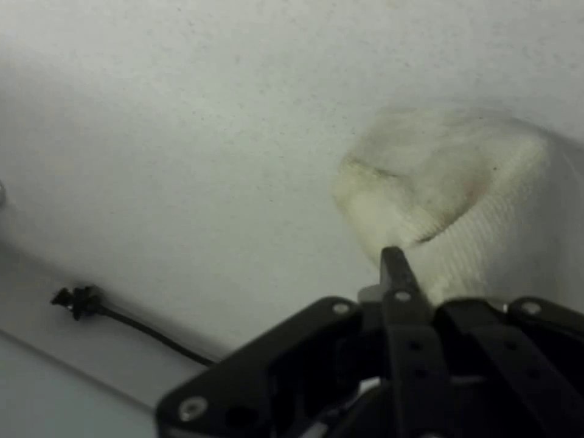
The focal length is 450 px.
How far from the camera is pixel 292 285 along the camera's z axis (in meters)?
0.506

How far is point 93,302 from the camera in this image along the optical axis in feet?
2.114

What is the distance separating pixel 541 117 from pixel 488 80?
47 millimetres

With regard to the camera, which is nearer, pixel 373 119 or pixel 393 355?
pixel 393 355

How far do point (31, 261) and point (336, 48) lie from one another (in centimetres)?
57.2

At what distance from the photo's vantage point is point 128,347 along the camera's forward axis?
628 millimetres

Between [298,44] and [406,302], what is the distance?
0.291 meters

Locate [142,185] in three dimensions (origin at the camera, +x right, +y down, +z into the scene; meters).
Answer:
(-0.168, -0.038, 0.515)

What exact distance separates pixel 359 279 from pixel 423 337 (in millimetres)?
367

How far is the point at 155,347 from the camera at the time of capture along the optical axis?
63.5 centimetres

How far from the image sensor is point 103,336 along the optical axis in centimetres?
63.3

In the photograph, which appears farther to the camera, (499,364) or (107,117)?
(107,117)

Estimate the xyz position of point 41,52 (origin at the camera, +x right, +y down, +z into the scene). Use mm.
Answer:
(-255, -170, 473)

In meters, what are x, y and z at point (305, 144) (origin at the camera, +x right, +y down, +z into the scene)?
(0.012, -0.068, 0.407)

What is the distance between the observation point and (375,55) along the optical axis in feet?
1.124

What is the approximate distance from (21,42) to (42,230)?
264 millimetres

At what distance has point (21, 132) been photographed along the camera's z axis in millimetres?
549

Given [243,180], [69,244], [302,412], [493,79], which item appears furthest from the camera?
[69,244]

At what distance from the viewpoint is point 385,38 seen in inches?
13.14

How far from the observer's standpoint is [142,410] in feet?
1.882

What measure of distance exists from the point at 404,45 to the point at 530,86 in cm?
9.6

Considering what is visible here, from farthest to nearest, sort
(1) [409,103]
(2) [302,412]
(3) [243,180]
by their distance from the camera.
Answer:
1. (3) [243,180]
2. (1) [409,103]
3. (2) [302,412]

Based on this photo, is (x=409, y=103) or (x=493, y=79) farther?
(x=409, y=103)
